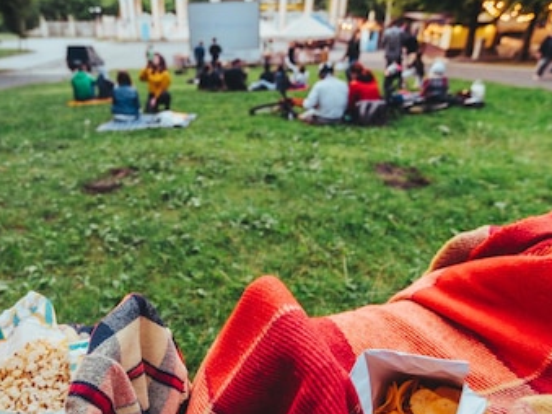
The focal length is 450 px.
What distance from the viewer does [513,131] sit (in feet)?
30.7

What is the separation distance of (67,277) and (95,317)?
77 centimetres

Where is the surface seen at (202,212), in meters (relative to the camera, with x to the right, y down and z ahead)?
(-0.89, 0.08, 5.33)

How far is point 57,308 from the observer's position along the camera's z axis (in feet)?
11.2

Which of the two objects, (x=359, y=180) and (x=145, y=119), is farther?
(x=145, y=119)

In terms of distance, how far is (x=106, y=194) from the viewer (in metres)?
5.93

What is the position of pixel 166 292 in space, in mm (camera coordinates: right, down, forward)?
(-927, 723, 3705)

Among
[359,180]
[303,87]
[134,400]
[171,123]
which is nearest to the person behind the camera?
[134,400]

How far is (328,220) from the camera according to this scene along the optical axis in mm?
5168

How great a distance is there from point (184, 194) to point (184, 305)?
257 centimetres

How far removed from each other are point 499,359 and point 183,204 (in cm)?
417

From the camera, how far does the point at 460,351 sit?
2137 mm

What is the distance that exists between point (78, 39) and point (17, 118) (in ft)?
176

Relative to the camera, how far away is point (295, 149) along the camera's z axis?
808 centimetres

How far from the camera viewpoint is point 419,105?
1108 cm

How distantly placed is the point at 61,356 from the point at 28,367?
0.14m

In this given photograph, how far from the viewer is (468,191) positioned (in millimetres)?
6015

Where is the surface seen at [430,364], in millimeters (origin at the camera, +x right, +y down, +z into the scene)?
(572, 594, 1749)

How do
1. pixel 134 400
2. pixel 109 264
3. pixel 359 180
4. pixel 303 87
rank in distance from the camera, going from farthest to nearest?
pixel 303 87, pixel 359 180, pixel 109 264, pixel 134 400

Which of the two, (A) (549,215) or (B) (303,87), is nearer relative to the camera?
(A) (549,215)

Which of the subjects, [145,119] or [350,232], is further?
[145,119]

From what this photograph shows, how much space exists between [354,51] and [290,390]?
19966 mm

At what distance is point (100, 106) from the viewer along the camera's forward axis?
1301cm
